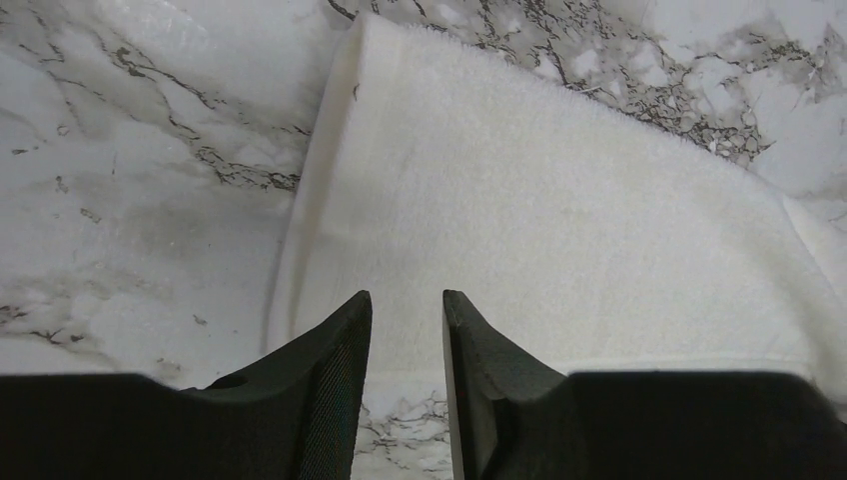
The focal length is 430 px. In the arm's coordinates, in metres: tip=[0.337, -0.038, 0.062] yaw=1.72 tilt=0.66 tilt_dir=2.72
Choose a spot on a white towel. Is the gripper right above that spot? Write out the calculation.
White towel: at (489, 189)
Where the gripper would land: (367, 255)
Gap right in the picture ≈ 0.057 m
Gap up in the picture ≈ 0.026 m
Picture right, in the arm's axes = (cos(yaw), sin(yaw)) = (cos(1.72), sin(1.72)) = (-0.149, 0.989)
Picture up, in the arm's axes = (-sin(yaw), cos(yaw)) = (-0.989, -0.149)
Move = gap right × picture right + gap up × picture up = 0.057 × (-0.149, 0.989) + 0.026 × (-0.989, -0.149) = (-0.034, 0.052) m
Target = tip + move = (0.337, -0.038) + (-0.034, 0.052) = (0.303, 0.014) m
Distance to move = √((-0.034)² + 0.052²) = 0.062 m
Lined up (within 0.02 m)? 0.062 ≥ 0.02, so no
